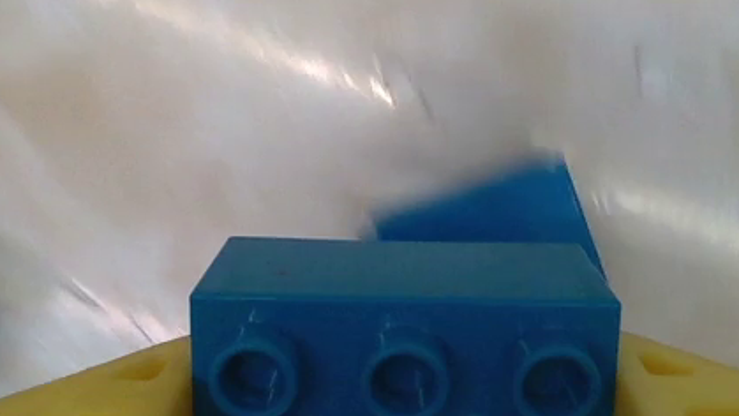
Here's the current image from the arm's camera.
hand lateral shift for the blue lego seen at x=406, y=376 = Right: 0.1 centimetres
